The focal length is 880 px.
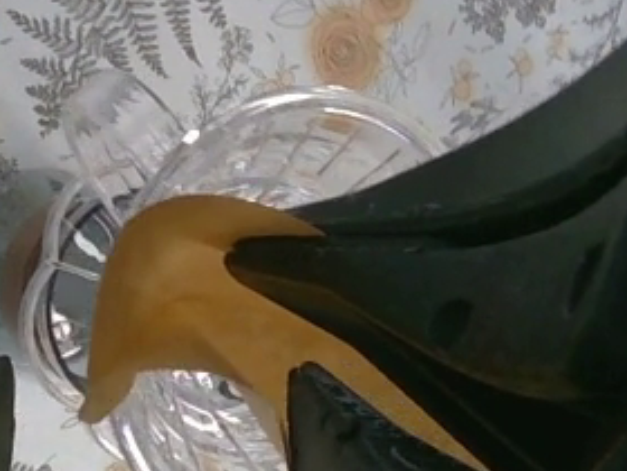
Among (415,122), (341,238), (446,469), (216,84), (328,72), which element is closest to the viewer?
(446,469)

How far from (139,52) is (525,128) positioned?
29.1cm

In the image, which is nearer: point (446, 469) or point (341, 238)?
point (446, 469)

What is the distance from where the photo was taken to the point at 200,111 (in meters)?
0.407

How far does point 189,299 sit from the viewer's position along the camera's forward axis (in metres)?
0.178

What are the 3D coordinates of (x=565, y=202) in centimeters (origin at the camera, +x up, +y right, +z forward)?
(0.4, 2.9, 10.9)

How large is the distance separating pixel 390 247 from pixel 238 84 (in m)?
0.294

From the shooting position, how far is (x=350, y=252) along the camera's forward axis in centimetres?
14.3

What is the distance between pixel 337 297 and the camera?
0.474ft

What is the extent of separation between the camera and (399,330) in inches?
4.97

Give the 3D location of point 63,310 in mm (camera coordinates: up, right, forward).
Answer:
(-21, -70, 238)

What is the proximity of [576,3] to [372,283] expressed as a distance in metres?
0.452

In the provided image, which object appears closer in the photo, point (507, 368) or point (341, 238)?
point (507, 368)

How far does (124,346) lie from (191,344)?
0.045 feet

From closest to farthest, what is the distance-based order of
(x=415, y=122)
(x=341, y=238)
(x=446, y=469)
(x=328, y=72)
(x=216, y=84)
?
(x=446, y=469) → (x=341, y=238) → (x=216, y=84) → (x=328, y=72) → (x=415, y=122)

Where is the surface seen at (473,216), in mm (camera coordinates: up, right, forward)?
(3, 21, 124)

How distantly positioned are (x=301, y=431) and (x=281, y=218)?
0.156ft

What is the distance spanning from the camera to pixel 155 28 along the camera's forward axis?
39.3 cm

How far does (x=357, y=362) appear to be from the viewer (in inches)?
6.89

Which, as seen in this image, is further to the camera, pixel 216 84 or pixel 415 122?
pixel 415 122

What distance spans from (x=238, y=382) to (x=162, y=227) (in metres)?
0.035

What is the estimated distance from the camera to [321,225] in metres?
0.155

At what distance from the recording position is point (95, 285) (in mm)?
238
